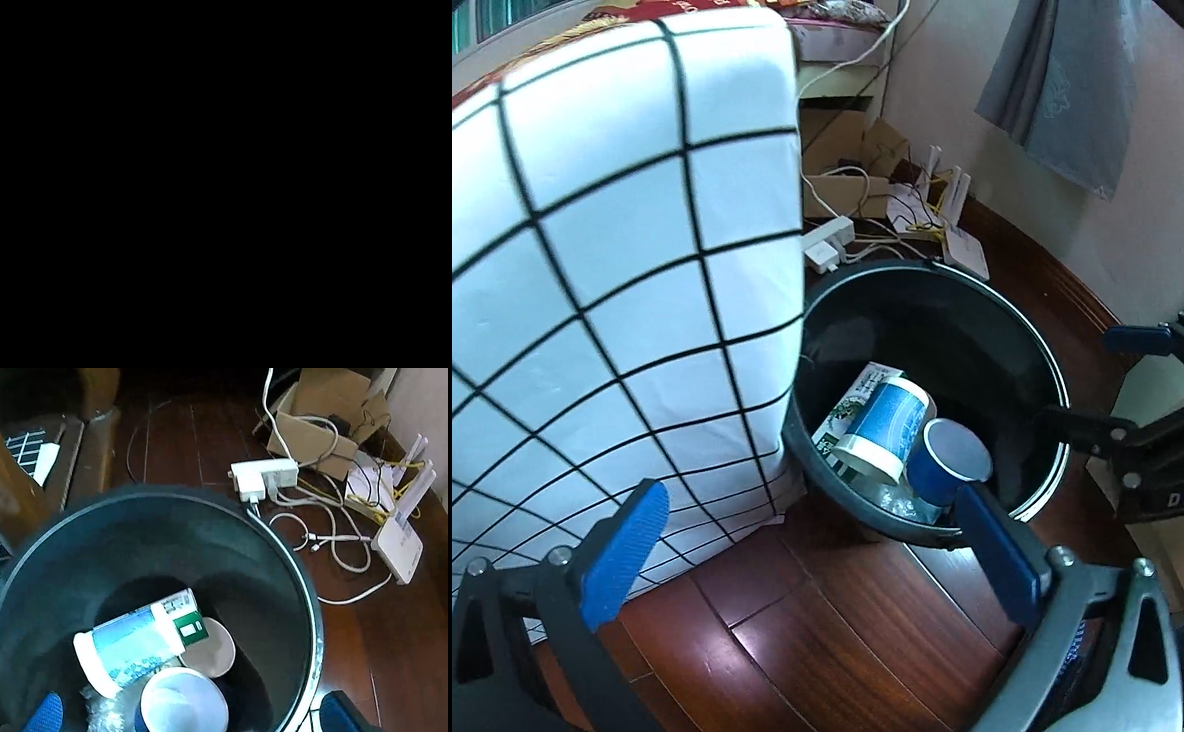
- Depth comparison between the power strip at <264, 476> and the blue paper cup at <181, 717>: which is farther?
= power strip
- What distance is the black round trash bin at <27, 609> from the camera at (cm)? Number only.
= 21.0
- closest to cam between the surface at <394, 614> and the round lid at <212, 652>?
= round lid at <212, 652>
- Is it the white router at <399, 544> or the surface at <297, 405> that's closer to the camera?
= white router at <399, 544>
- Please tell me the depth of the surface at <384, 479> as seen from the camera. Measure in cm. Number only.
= 68.4
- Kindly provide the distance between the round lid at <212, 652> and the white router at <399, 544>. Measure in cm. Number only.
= 44.9
